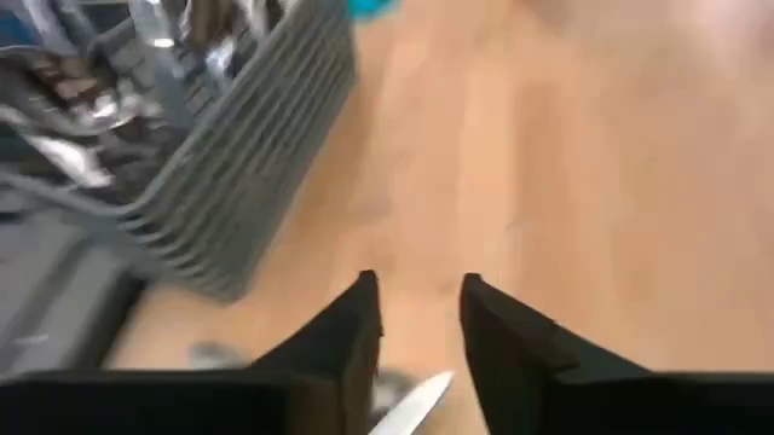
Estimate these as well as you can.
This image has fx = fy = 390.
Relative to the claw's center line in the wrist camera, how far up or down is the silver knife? It's 113 millimeters down.
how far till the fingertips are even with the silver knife 71 millimeters along the approach axis.
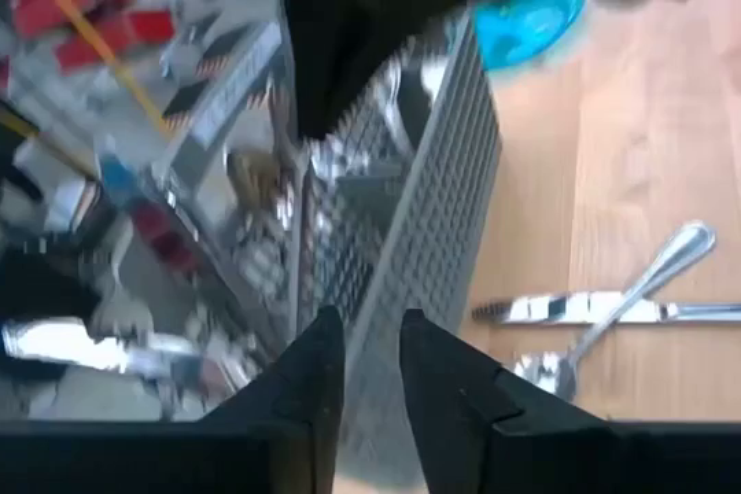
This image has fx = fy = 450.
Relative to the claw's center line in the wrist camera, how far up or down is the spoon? It's 98 millimeters down.
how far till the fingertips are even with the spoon 124 millimeters along the approach axis.
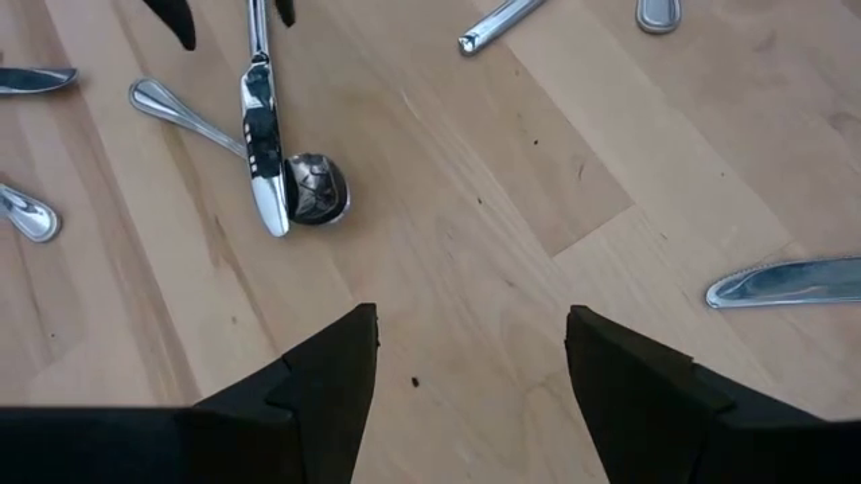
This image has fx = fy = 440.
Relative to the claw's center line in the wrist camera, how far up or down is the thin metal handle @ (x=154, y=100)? It's 45 millimeters up.
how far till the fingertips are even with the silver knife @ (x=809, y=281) 72 millimeters along the approach axis.
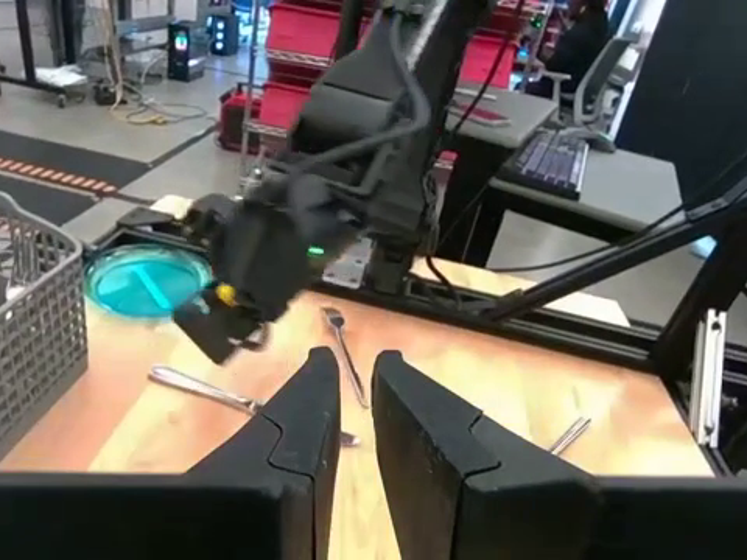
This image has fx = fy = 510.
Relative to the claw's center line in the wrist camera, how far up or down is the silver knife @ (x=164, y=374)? It's 198 millimeters down.
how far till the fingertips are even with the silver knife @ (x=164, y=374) 341 millimeters along the approach axis.
